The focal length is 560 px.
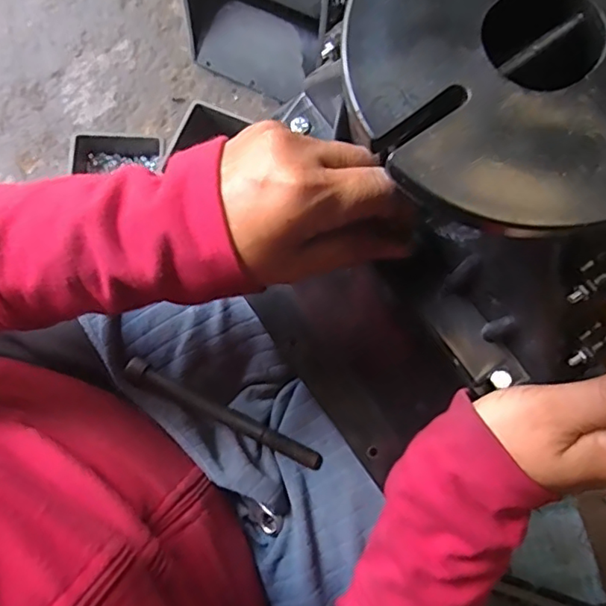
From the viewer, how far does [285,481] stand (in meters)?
0.37

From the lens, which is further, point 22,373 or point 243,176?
point 22,373

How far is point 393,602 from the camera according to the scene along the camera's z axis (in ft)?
0.92

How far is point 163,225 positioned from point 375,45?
0.398 feet

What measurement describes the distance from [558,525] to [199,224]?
757 mm

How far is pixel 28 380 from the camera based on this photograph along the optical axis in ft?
1.20

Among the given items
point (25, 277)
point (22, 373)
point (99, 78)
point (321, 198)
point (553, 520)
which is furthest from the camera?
point (99, 78)

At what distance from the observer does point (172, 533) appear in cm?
32.5

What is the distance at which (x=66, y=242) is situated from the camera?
0.843ft

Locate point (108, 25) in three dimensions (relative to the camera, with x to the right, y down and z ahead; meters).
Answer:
(-0.339, -0.485, 0.981)

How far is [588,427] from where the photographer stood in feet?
0.80

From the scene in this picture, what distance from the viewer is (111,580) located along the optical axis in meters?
0.22

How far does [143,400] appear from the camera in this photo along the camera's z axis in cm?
38.1

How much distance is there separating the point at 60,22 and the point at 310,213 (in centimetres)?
97.8

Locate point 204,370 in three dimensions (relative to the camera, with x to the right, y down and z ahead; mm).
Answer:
(-69, 47, 393)

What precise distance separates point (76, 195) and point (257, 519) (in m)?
0.24

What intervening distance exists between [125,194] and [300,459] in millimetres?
206

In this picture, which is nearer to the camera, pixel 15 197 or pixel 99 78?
pixel 15 197

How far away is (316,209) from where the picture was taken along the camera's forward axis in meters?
0.23

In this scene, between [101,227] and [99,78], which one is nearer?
[101,227]

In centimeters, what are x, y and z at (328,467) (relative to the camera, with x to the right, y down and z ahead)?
(1.6, 10.9, 37.1)

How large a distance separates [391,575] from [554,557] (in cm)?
61.5

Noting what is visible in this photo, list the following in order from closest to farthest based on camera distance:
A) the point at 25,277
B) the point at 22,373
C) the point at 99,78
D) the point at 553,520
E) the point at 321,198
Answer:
the point at 321,198
the point at 25,277
the point at 22,373
the point at 553,520
the point at 99,78
